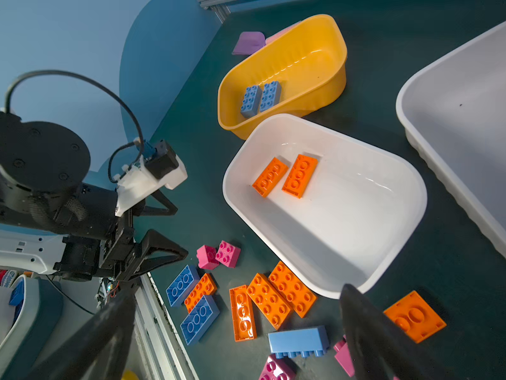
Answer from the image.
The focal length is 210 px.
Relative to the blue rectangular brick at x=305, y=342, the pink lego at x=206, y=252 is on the left in the image.
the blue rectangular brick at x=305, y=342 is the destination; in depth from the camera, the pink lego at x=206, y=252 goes closer
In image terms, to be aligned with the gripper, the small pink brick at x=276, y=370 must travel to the left.
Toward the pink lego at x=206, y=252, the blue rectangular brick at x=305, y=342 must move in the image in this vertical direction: up.
